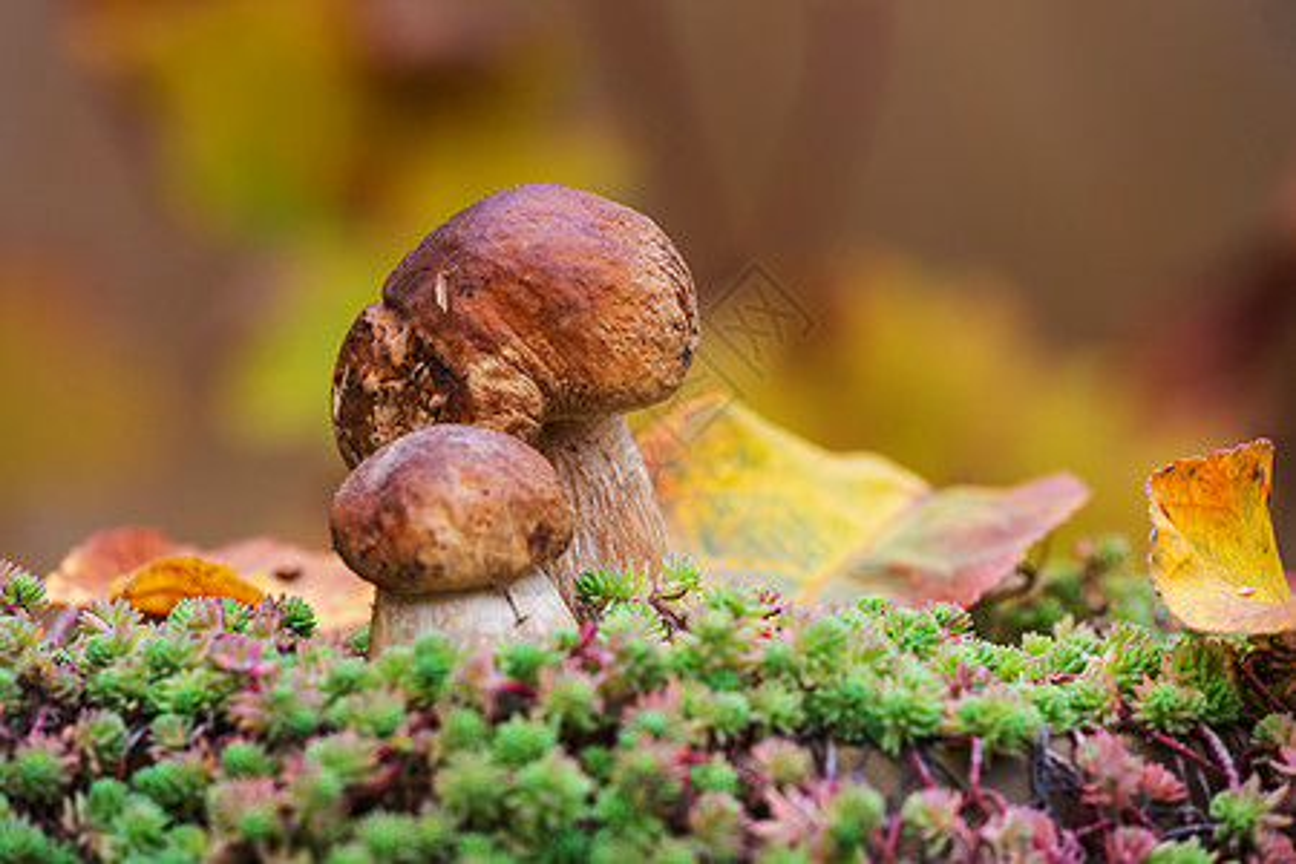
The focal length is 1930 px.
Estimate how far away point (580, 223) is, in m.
0.402
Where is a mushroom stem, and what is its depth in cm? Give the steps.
Pixel: (470, 614)
Edges: (370, 626), (565, 606)
Size in pixels = √((565 - 370)² + (626 - 606)²) = 196 px
Actual size ≈ 3.7 cm
Depth = focal length · actual size / size in pixels = 1930 · 3.7 / 196 = 36.4 cm
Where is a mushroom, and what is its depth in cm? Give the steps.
Pixel: (534, 352)
Edges: (413, 252), (666, 540)
Size in pixels = √((666 - 413)² + (540 - 252)²) = 383 px
Actual size ≈ 7.9 cm
Depth = focal length · actual size / size in pixels = 1930 · 7.9 / 383 = 39.8 cm
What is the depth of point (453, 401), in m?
0.393
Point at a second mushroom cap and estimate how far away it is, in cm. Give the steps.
Pixel: (450, 511)
Edges: (332, 522), (565, 499)
Size in pixels = √((565 - 332)² + (522 - 499)²) = 234 px
Actual size ≈ 4.3 cm
Depth = focal length · actual size / size in pixels = 1930 · 4.3 / 234 = 35.5 cm
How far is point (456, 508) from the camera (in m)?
0.353
